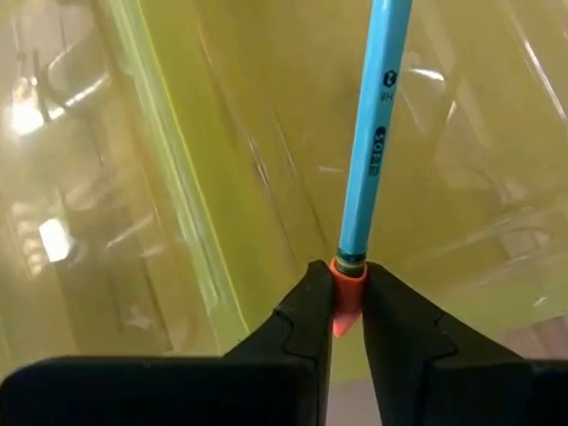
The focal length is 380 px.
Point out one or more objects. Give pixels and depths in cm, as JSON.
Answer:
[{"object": "blue pencil", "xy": [369, 141], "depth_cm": 7.7}]

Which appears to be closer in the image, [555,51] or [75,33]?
[555,51]

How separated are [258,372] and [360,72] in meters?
0.14

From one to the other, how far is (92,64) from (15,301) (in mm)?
115

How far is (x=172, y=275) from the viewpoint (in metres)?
0.16

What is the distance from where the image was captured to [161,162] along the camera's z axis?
0.17m

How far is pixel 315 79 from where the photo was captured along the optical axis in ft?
0.51

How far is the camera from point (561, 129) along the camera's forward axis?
0.411 feet

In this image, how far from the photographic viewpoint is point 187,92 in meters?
0.17

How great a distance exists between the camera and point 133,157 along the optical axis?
0.17m

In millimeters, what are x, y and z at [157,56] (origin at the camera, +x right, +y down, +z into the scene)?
(-56, -70, 177)

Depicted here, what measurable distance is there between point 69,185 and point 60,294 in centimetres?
4.9

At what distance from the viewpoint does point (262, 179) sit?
15.7 centimetres

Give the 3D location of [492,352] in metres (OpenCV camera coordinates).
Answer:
(0.033, 0.022, 0.057)

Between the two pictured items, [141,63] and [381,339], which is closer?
[381,339]

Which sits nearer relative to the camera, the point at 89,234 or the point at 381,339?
the point at 381,339

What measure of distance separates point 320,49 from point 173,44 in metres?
0.07

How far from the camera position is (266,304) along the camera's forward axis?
0.492ft
